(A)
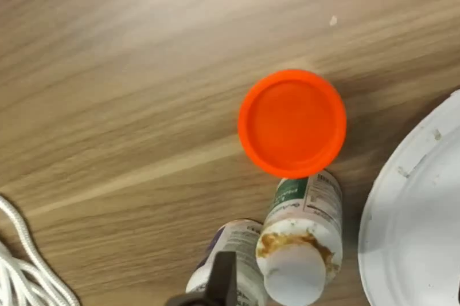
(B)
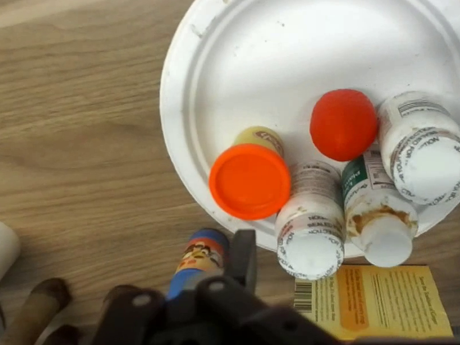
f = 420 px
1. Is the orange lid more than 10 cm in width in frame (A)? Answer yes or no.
No
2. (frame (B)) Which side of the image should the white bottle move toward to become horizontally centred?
left
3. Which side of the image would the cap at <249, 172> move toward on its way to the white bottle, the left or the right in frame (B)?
right
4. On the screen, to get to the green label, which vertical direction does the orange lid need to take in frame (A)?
down
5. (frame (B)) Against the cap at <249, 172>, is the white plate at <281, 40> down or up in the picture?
up
